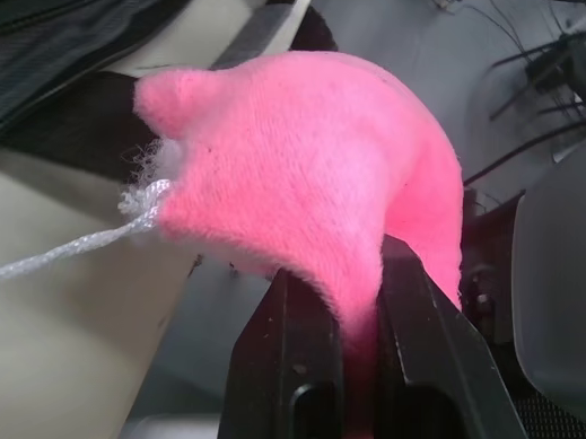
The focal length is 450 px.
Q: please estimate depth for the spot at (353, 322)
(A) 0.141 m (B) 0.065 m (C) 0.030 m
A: (B)
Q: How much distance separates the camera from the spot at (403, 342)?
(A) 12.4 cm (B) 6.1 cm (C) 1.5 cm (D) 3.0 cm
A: (B)
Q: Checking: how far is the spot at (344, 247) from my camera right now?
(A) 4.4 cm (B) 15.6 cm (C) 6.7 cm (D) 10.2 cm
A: (C)
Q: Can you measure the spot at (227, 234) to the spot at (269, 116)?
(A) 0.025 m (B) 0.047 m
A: (A)
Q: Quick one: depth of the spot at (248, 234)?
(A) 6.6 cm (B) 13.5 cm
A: (A)
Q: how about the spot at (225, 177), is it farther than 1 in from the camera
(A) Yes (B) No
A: (A)
